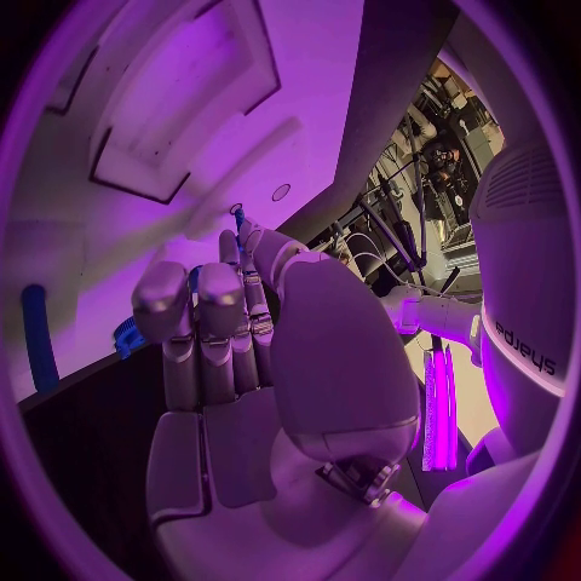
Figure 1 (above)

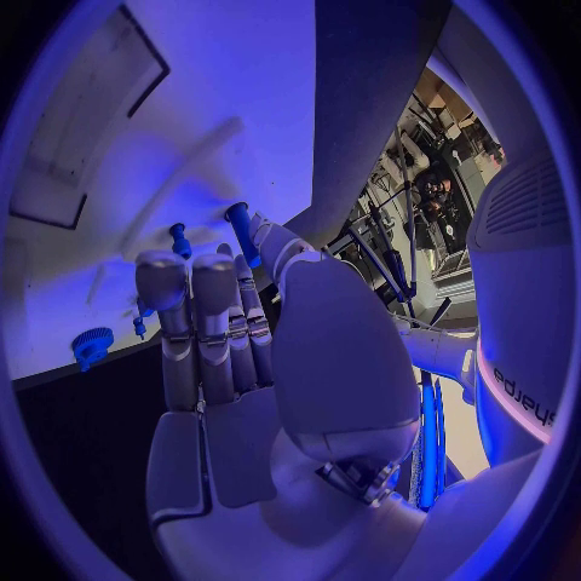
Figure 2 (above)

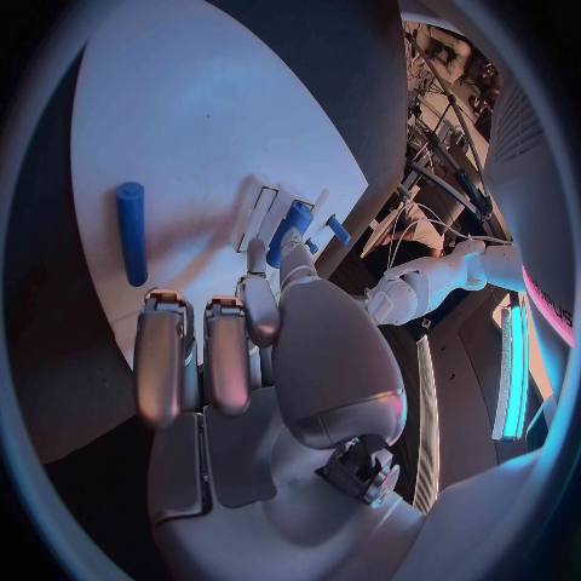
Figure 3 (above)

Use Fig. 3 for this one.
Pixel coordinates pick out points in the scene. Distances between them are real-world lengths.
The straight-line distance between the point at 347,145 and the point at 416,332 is 3067 millimetres.
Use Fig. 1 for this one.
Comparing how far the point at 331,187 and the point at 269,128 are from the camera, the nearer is the point at 269,128.
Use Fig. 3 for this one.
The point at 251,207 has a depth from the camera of 118 millimetres.
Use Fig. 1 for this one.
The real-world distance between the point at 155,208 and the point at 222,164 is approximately 47 millimetres.
